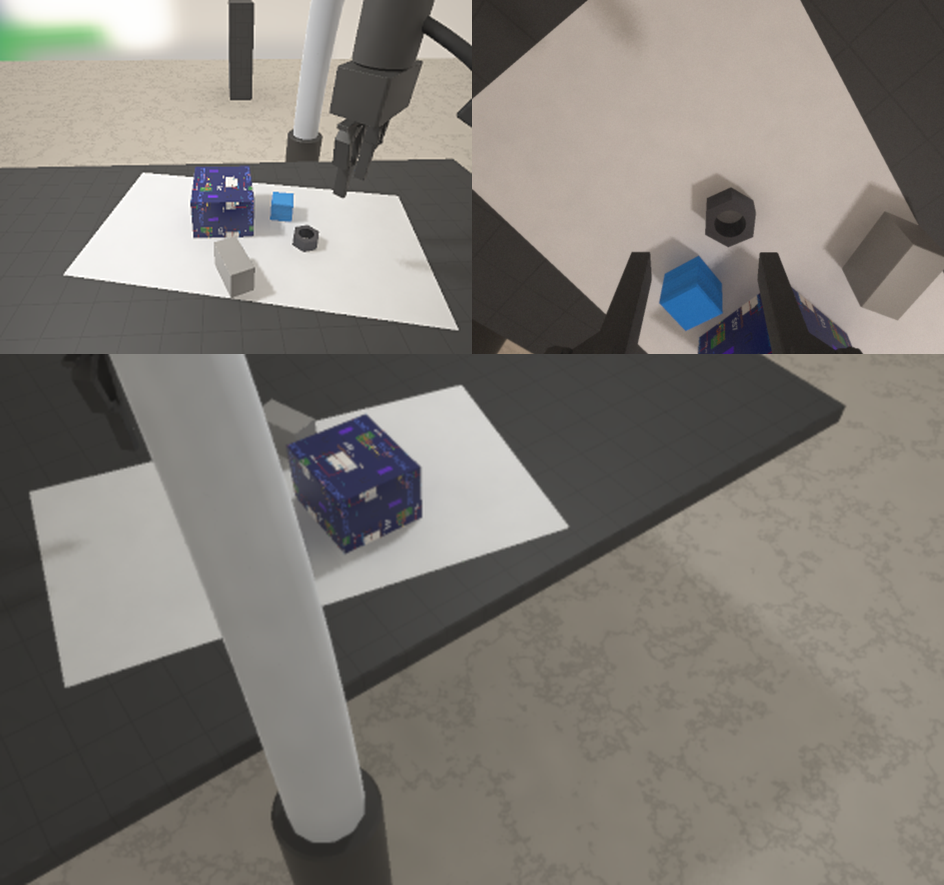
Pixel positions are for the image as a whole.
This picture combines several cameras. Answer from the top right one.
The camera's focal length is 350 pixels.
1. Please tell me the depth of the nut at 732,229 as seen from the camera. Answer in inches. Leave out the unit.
11.3
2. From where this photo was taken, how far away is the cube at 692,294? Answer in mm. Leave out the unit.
281
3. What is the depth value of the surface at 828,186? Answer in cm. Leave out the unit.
28.0
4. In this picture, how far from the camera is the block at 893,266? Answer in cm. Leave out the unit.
25.6
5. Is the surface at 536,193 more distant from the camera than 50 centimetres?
no
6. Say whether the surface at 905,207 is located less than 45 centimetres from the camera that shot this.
yes
